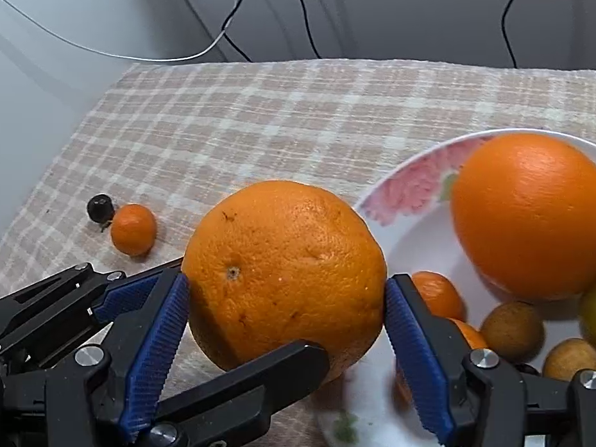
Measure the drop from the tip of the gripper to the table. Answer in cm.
around 7.4cm
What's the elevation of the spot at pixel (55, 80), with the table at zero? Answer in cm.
around 6.5cm
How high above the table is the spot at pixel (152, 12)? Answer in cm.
around 3.1cm
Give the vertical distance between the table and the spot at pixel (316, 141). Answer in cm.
around 0.0cm
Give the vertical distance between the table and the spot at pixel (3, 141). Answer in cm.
around 6.8cm
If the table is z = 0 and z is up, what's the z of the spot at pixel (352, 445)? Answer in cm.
around 2.9cm
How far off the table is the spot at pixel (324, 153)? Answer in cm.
around 0.0cm
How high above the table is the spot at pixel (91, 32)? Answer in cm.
around 7.5cm
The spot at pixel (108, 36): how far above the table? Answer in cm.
around 5.3cm
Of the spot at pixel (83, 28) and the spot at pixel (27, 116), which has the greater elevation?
the spot at pixel (83, 28)
